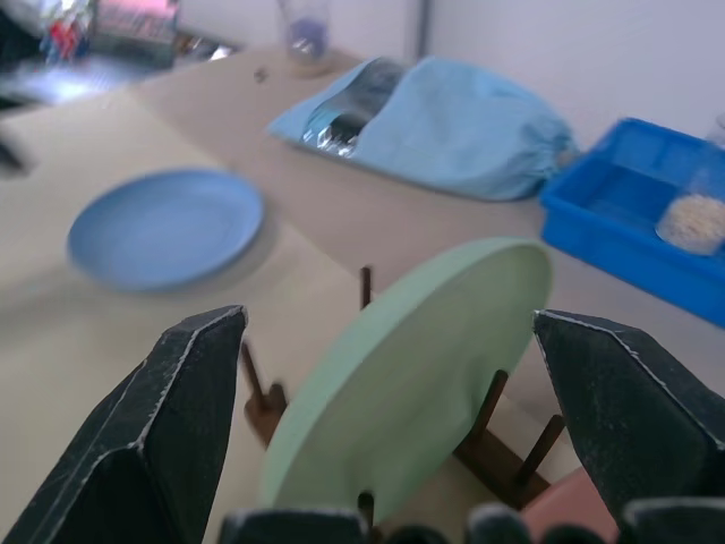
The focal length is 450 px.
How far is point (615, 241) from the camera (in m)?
0.39
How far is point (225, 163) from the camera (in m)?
0.57
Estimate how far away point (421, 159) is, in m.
0.51
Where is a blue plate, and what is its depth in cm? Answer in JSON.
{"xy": [165, 227], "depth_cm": 46.8}
